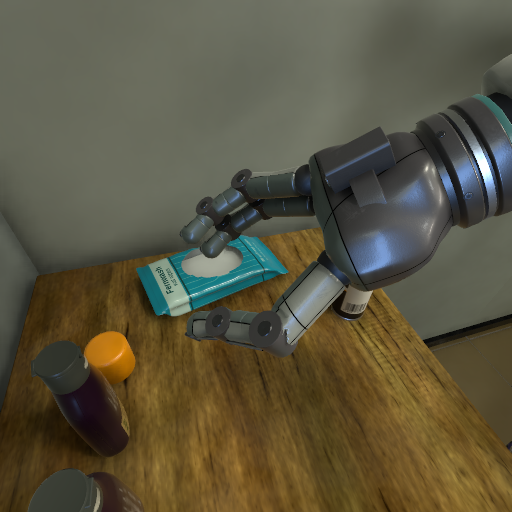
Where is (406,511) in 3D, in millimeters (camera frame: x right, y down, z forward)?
(139, 236, 289)

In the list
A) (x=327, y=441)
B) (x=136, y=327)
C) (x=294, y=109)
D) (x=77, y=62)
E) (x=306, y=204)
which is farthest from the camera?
(x=294, y=109)

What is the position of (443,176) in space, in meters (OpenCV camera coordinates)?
(0.083, -0.035, 0.139)

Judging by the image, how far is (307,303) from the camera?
0.517 feet

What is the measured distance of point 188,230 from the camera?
227mm

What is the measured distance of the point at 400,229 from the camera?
141 mm

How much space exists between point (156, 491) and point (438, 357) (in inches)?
49.90

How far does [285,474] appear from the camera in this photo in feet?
1.005

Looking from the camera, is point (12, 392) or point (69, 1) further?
point (12, 392)

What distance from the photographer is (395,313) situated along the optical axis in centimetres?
45.6

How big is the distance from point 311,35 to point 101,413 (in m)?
0.483

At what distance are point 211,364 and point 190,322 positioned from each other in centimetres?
21.5

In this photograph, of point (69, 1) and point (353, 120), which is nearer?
point (69, 1)

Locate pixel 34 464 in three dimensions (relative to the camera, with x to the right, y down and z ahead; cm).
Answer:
(-21.6, 20.3, 30.5)

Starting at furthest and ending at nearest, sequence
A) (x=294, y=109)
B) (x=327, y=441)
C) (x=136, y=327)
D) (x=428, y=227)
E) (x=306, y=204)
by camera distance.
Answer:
(x=294, y=109) → (x=136, y=327) → (x=327, y=441) → (x=306, y=204) → (x=428, y=227)

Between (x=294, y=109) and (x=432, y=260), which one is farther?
(x=432, y=260)

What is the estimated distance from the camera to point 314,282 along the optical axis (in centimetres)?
15.9

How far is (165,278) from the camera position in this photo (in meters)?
0.443

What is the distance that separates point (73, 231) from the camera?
48.6 cm

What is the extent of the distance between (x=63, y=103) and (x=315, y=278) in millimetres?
388

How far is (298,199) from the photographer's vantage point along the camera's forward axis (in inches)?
8.40

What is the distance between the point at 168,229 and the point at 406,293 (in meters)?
0.748

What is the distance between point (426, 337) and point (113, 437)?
1256 mm
